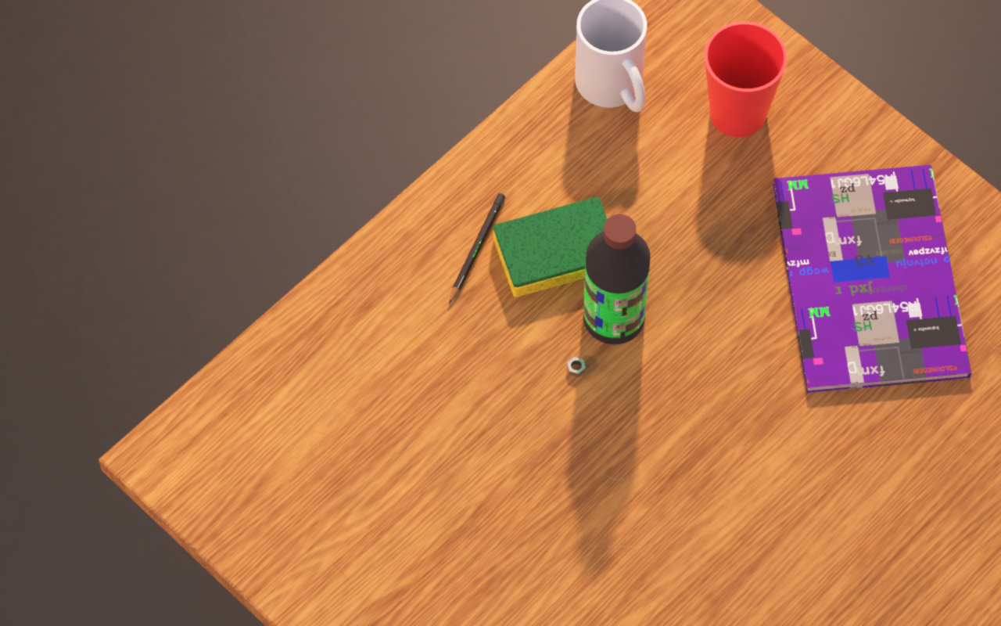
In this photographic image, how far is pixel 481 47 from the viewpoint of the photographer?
372.3cm

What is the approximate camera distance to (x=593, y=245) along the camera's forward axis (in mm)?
2711

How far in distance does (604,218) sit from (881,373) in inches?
12.30

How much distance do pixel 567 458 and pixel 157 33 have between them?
1.206m

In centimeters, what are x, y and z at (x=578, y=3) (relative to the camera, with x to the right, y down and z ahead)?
(10.1, -40.2, 375.3)

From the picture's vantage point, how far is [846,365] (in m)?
2.793

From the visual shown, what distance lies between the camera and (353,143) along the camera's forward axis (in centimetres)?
365.8

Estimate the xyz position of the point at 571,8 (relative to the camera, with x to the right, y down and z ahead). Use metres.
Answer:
(0.092, -0.396, 3.750)

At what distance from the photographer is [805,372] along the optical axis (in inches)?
110.32

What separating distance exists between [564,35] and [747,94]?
0.926 meters

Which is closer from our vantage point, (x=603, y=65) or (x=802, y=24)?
(x=603, y=65)

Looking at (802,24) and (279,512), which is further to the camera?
(802,24)

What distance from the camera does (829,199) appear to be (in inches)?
113.30

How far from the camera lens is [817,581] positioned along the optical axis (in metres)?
2.704

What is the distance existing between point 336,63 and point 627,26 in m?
0.863

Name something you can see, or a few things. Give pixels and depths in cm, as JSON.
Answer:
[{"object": "cup", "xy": [743, 76], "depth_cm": 292.8}, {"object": "book", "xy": [870, 278], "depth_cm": 283.6}]

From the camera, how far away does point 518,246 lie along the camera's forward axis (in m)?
2.838
